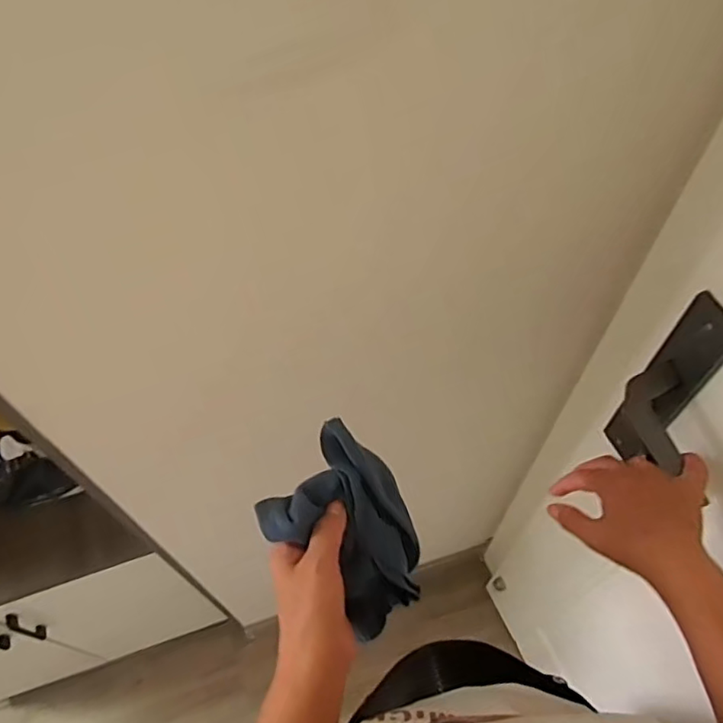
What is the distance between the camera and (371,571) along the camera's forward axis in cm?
41.9

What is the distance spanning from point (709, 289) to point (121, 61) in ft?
1.95

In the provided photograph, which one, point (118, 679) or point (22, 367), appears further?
point (118, 679)

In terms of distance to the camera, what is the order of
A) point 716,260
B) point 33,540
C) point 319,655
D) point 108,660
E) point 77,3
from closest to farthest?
point 319,655 < point 716,260 < point 77,3 < point 33,540 < point 108,660

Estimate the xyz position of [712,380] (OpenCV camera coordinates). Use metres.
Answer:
(0.298, 0.021, 0.542)

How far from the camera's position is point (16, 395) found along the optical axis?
625mm

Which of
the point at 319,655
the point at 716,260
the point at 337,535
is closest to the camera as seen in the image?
the point at 319,655

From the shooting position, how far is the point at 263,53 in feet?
2.27

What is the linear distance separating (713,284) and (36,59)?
2.103ft

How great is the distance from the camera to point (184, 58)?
0.67m

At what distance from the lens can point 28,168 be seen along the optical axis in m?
0.61

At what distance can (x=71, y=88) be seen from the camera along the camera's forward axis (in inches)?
24.89

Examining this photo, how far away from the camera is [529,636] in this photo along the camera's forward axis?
1.20 m

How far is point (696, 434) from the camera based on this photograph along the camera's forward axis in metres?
0.57

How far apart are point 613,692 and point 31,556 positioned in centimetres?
96.9

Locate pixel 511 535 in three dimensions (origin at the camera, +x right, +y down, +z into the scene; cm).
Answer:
(30.6, 36.5, 123.9)

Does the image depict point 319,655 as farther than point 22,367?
No

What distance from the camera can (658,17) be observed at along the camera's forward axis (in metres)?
0.56

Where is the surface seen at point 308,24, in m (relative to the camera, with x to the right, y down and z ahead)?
(-0.059, -0.344, 0.686)

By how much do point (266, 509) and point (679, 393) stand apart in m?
0.40

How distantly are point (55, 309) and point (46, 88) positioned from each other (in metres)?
0.21

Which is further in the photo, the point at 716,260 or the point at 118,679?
the point at 118,679

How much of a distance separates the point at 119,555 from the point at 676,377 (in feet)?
2.36
